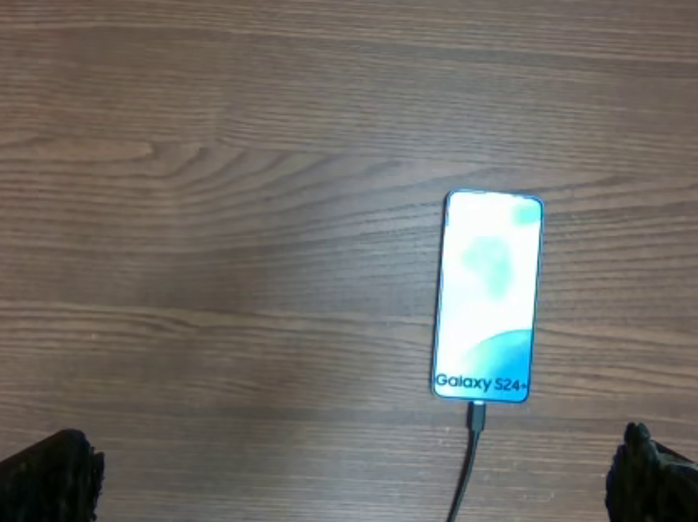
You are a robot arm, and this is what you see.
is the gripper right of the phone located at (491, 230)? no
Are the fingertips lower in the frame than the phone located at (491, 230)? yes
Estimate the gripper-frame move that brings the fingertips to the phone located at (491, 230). right by 3.9 inches, down by 3.2 inches, forward by 12.4 inches
